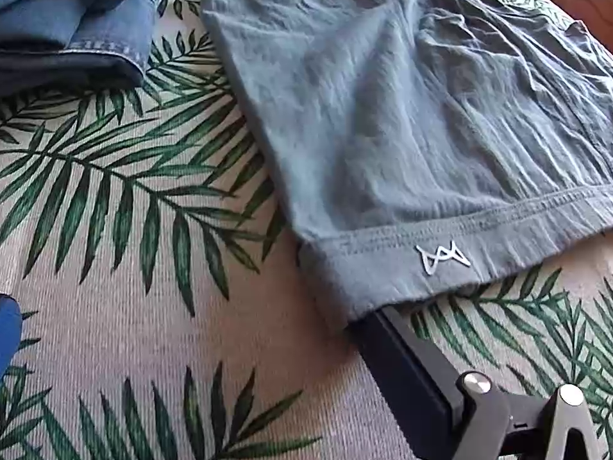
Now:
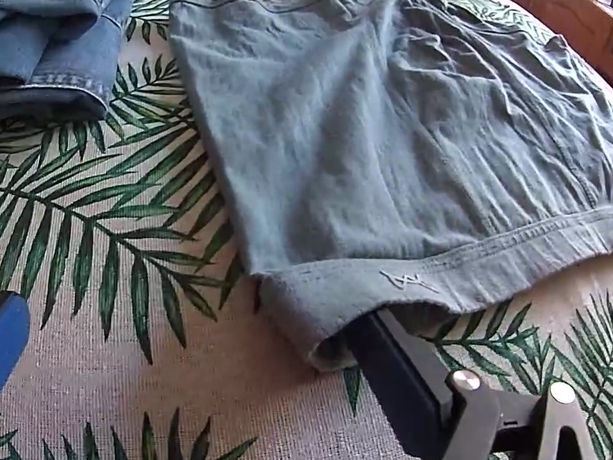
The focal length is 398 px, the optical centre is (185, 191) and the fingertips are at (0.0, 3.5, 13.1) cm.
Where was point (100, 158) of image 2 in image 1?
[138, 122]
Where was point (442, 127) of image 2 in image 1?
[470, 98]
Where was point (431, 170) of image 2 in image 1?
[461, 138]
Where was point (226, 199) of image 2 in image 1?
[266, 157]
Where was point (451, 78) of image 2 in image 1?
[476, 54]
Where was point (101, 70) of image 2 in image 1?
[138, 39]
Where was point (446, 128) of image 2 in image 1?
[473, 99]
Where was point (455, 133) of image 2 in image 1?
[482, 104]
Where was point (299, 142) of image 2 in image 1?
[334, 108]
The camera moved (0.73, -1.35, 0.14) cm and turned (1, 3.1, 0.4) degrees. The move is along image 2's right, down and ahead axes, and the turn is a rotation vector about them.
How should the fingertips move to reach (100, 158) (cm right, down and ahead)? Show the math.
Match in image 1: (138, 122)
Lens distortion: small
With the camera's turn undone = (138, 122) rotated by (-1, -3.1, -0.4) degrees = (116, 129)
Shift in y = 129 − 158 = -29 px
Pixels from centre = 129 − 191 = -62 px
Depth = (focal length × move down − pixels from centre × move ahead) ÷ shift = (398 × (-1.35) − (-62) × 0.14) ÷ (-29) = (-537.3 − (-8.68)) ÷ (-29) = -528.62 ÷ (-29) = 18.2 cm
Right of the camera = (x − centre x) × depth ÷ focal length = (100 − 185) × 18.2 ÷ 398 = -3.9 cm
Down from the camera = (y − centre y) × depth ÷ focal length = (158 − 191) × 18.2 ÷ 398 = -1.5 cm
Offset = (right, down, depth) − fingertips = (-3.9, -1.5, 18.2) − (0.0, 3.5, 13.1) = (-3.9, -5.0, 5.1) cm
Between the fingers? no
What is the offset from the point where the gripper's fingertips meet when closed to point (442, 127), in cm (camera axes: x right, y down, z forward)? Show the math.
Match in image 1: (470, 98)
Lens distortion: too large to triangulate
Depth by eye ≈ 17.2 cm
Right of the camera ≈ 13.3 cm
Down from the camera ≈ -3.3 cm
Offset = (right, down, depth) − fingertips = (13.3, -3.3, 17.2) − (0.0, 3.5, 13.1) = (13.3, -6.8, 4.1) cm
Between the fingers? no
